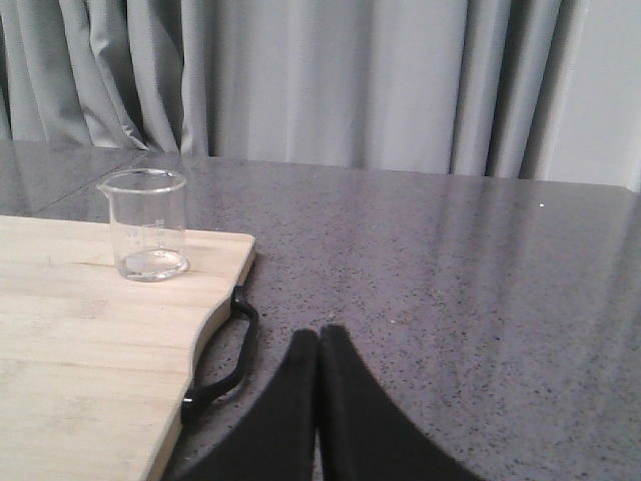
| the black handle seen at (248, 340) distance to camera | 27.5 centimetres |
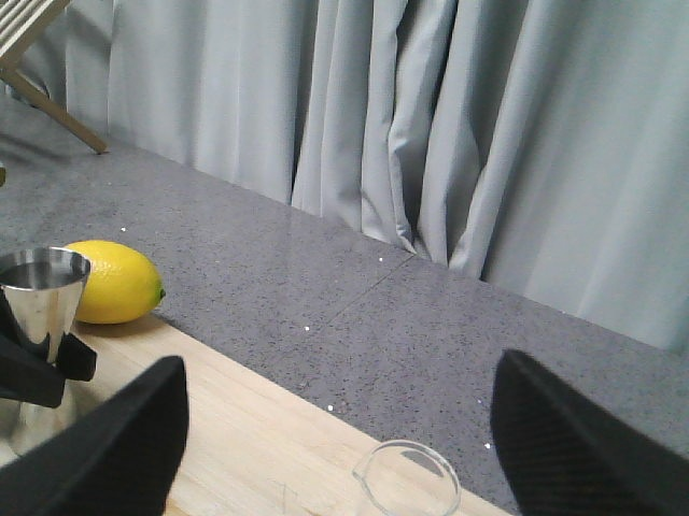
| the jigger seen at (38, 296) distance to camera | 26.5 centimetres |
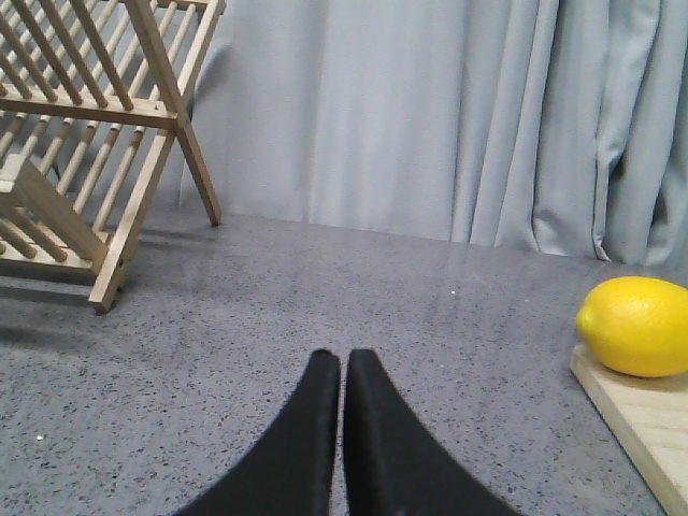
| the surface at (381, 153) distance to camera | 70.5 centimetres |
